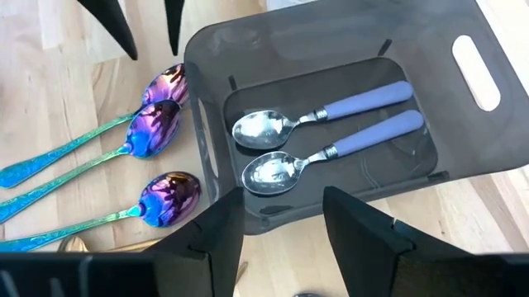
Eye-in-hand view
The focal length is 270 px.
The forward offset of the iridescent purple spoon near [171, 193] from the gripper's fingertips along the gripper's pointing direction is 9 centimetres.
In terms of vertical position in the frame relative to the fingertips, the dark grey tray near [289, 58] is further up.
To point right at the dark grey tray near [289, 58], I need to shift 1 centimetre right and 5 centimetres up.
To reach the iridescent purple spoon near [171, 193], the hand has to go left.
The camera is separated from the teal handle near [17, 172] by 24 centimetres.
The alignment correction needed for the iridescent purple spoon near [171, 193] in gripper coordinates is 8 centimetres left and 5 centimetres down.
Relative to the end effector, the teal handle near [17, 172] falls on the left.
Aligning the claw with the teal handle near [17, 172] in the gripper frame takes 23 centimetres left and 5 centimetres down.
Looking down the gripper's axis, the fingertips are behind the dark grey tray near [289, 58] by 15 centimetres.
